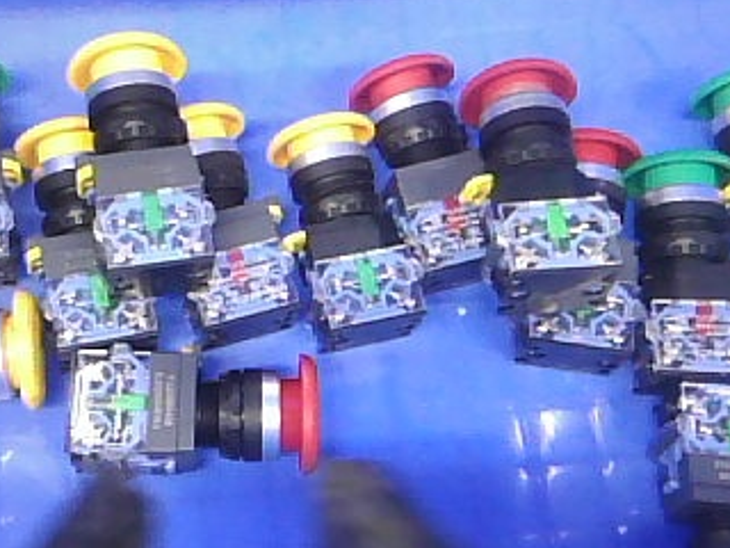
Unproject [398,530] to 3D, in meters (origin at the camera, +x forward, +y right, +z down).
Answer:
(0.104, 0.003, 0.024)

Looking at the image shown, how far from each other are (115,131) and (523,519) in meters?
0.179

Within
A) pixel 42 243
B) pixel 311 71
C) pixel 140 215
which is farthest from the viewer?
pixel 311 71

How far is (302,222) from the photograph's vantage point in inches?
14.86

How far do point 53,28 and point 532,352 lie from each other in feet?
0.689

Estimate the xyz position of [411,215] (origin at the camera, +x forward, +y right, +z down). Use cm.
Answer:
(37.5, 1.5, -1.9)

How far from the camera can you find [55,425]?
35.4cm

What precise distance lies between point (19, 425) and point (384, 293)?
12.6 centimetres

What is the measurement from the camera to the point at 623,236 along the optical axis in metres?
0.398

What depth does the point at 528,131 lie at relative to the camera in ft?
1.198

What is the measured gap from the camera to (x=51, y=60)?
405 mm

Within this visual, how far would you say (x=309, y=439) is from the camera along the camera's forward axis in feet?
1.114

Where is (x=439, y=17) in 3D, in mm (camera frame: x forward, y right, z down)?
(436, 28, -98)

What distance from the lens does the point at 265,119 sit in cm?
41.0

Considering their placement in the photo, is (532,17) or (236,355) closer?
(236,355)

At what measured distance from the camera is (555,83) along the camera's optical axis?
1.238ft

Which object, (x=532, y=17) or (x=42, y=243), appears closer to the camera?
(x=42, y=243)

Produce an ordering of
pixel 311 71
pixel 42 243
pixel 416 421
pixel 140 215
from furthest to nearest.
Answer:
pixel 311 71, pixel 416 421, pixel 42 243, pixel 140 215

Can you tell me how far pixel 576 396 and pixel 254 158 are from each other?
0.454 feet

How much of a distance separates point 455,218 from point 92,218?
0.119 meters

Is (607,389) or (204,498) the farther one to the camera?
(607,389)

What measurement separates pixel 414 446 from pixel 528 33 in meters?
0.168

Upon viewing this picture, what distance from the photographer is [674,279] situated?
0.376m
